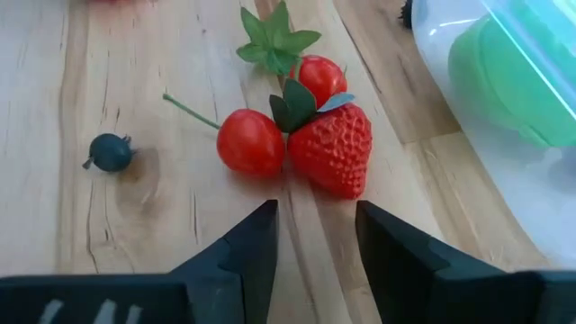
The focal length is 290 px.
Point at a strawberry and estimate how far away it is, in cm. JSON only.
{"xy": [335, 149], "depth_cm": 10.2}
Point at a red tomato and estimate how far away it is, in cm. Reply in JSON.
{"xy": [250, 142], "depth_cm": 10.2}
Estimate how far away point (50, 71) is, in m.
0.136
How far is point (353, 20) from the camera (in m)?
0.160
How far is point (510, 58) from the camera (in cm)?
11.1
